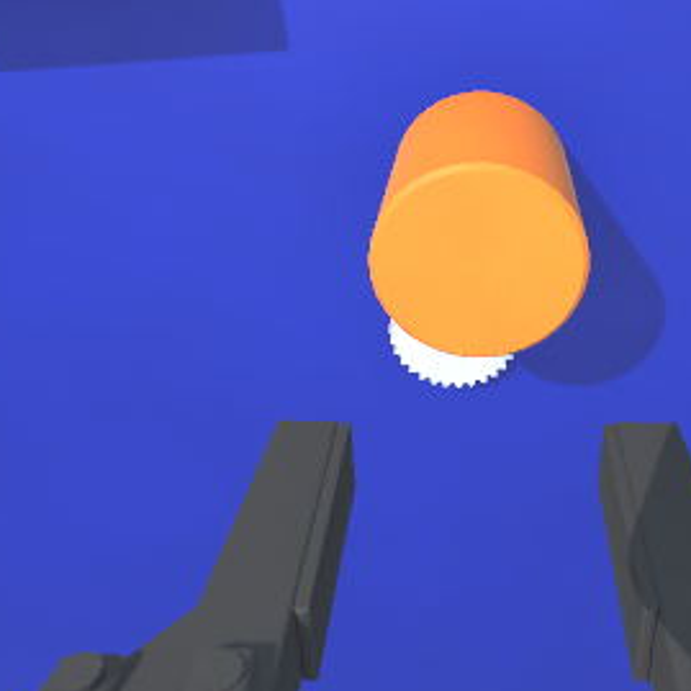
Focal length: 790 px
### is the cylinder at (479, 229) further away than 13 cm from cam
Yes.

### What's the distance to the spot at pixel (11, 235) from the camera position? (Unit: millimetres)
About 281 mm from the camera.

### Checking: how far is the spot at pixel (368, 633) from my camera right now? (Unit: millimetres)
Roughly 366 mm from the viewpoint.

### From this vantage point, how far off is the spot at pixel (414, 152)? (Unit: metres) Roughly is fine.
Looks like 0.20 m.

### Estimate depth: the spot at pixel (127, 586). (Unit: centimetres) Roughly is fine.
I'd say 37 cm.

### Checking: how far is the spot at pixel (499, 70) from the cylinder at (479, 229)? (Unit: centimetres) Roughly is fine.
Somewhere around 7 cm.

